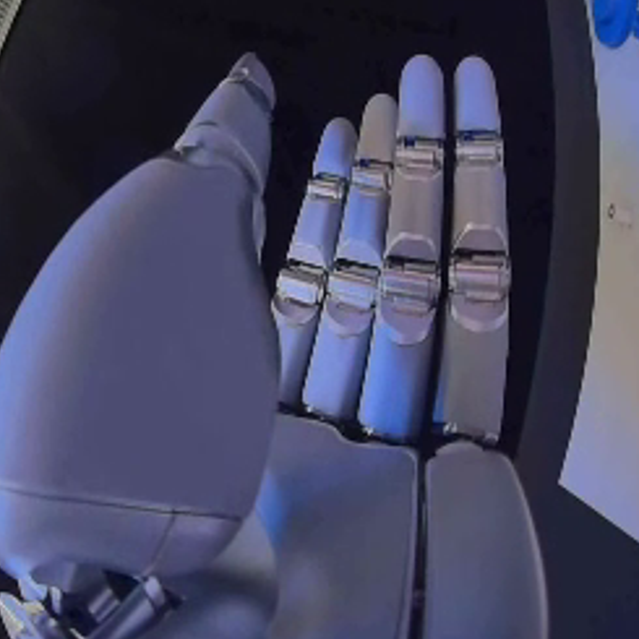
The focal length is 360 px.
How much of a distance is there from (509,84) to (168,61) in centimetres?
75.1

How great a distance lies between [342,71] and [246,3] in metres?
0.279

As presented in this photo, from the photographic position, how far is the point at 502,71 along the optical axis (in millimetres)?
584

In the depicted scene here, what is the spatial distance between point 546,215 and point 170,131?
2.479ft

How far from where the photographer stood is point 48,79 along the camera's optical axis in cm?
70.9

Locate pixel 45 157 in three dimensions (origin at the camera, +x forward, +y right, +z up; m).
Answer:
(0.699, -0.720, 0.315)

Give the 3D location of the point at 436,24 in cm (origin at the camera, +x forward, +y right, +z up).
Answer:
(60.3, 26.6, 45.2)

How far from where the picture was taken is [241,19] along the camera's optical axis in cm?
65.3

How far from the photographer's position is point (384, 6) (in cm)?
61.7

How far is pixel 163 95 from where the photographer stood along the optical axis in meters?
0.670

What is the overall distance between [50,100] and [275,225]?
74.6 cm

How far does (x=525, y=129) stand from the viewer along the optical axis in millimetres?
572

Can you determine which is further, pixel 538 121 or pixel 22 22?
pixel 22 22

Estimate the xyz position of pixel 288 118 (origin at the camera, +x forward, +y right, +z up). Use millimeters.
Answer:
(639, -53, 310)

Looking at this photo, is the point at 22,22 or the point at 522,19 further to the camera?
the point at 22,22

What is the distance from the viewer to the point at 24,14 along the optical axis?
29.09 inches

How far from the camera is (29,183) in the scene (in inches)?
27.56

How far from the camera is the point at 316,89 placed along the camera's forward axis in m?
0.634

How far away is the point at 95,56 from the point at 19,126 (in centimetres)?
31.7

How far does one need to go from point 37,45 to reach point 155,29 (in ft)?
1.652
